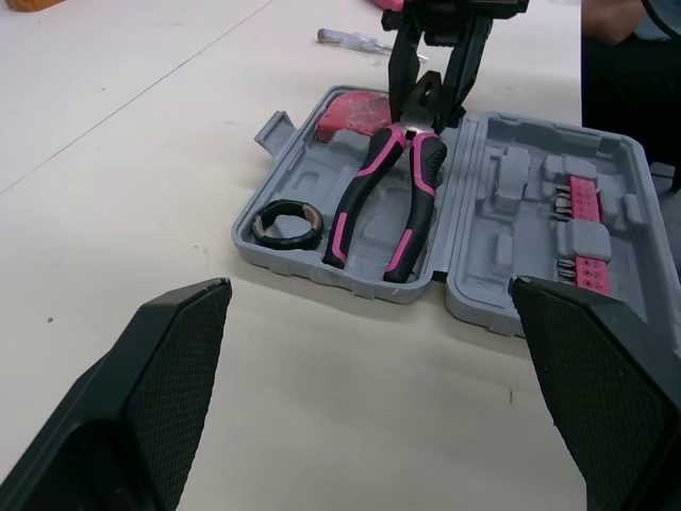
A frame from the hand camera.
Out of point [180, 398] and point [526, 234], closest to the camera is point [180, 398].
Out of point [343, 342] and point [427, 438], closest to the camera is point [427, 438].
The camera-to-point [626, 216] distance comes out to 26 cm.
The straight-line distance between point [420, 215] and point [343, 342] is 8 cm.
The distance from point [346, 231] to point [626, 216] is 18 cm.
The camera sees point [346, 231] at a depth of 24 cm.
